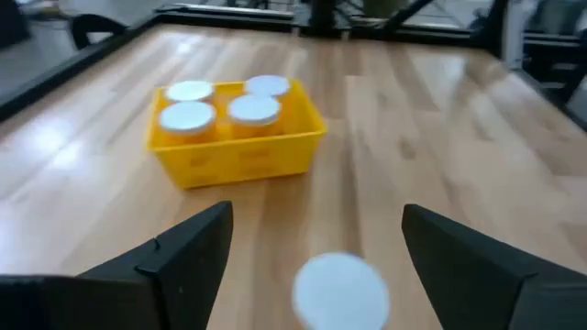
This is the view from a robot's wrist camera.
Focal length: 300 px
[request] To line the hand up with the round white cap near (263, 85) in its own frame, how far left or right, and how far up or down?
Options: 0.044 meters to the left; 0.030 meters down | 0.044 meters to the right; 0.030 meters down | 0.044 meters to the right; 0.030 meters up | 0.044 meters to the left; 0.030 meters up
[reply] 0.044 meters to the left; 0.030 meters up
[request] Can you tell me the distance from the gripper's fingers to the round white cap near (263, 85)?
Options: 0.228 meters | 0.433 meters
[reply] 0.228 meters
